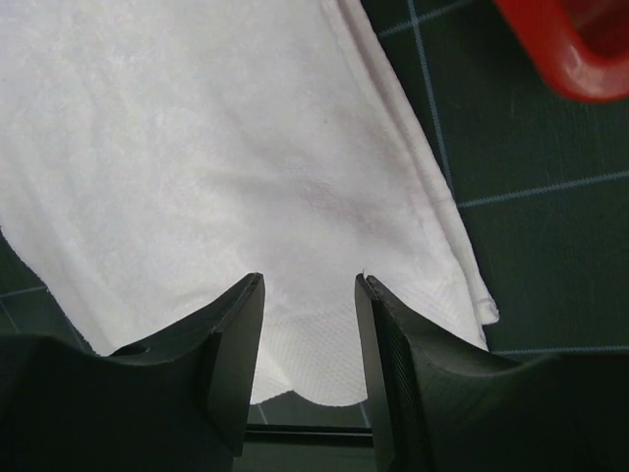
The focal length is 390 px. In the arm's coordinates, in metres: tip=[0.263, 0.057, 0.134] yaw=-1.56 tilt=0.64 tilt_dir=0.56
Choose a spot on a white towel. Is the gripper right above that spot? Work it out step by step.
White towel: pixel (193, 145)
Spot straight below the gripper: (374, 210)
Error right in the picture ≈ -0.131 m
Error up in the picture ≈ 0.035 m
Picture right, in the arm's axes = (cos(yaw), sin(yaw)) = (cos(-1.56), sin(-1.56)) = (0.011, -1.000)
Picture up, in the arm's axes = (-sin(yaw), cos(yaw)) = (1.000, 0.011)
Move = error right × picture right + error up × picture up = -0.131 × (0.011, -1.000) + 0.035 × (1.000, 0.011) = (0.034, 0.131) m
New position = tip + move = (0.263, 0.057) + (0.034, 0.131) = (0.297, 0.188) m
Length of the move = √(0.034² + 0.131²) = 0.135 m
Lined up (within 0.02 m)? 0.135 ≥ 0.02, so no
